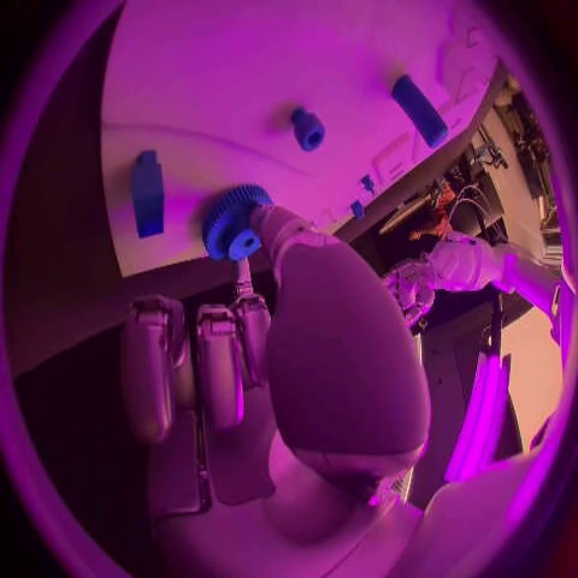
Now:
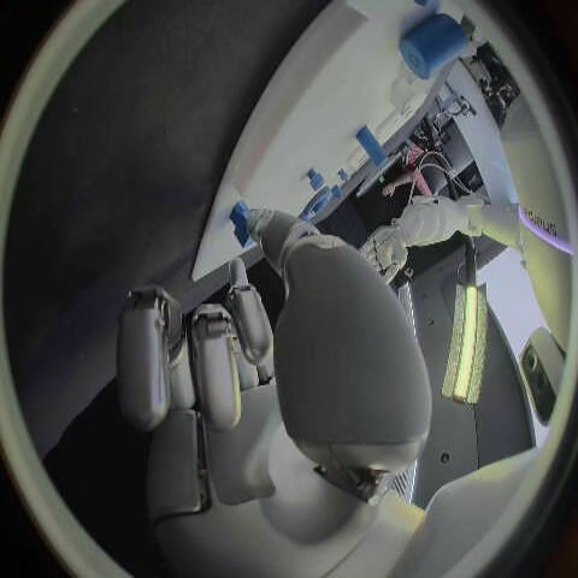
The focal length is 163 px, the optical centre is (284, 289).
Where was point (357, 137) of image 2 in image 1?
[393, 91]
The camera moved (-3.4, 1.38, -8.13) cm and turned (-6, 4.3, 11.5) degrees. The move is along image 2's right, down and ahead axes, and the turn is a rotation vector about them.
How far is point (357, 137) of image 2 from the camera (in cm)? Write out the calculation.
In image 1: (393, 91)
Lens distortion: too large to triangulate
Depth ≈ 13.0 cm
